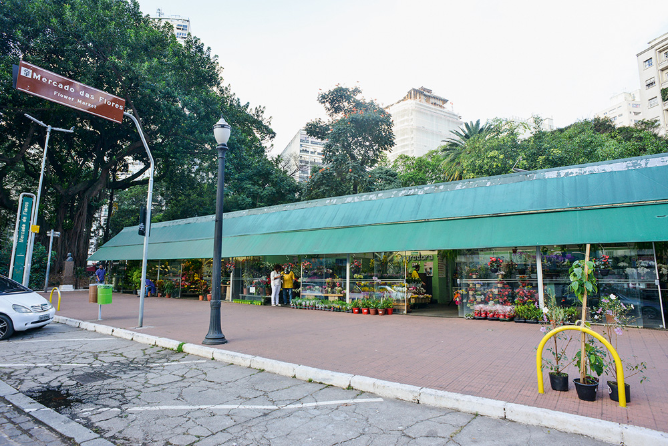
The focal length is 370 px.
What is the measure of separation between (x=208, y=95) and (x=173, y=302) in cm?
1618

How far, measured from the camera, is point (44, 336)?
9.68 meters

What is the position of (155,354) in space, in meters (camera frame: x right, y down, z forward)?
(-3.71, 2.74, 7.78)

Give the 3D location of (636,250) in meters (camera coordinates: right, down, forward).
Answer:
(8.56, 0.77, 10.53)

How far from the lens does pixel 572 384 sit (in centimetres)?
525

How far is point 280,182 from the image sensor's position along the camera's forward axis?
36.2 metres

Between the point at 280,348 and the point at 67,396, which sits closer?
the point at 67,396

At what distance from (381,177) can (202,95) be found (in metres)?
15.4

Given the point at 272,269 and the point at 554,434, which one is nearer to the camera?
the point at 554,434

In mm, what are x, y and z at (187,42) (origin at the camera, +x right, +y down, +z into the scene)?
(-11687, -14376, 29719)

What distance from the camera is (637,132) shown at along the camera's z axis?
31609 millimetres

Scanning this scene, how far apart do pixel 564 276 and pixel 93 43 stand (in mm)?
26685

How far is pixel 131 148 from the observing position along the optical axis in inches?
1109

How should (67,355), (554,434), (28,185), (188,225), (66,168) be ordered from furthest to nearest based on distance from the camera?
(28,185) > (66,168) > (188,225) > (67,355) > (554,434)

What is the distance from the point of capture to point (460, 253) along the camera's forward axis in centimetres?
1320

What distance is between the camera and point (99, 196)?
32219 mm

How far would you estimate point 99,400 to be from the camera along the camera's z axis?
196 inches

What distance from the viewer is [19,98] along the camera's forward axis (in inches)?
857

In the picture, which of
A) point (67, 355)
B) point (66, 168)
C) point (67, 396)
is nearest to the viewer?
point (67, 396)

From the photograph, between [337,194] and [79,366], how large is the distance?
26.5m

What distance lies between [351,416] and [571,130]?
35.3 meters

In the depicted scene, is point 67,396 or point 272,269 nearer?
point 67,396

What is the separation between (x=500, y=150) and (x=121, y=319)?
27034mm
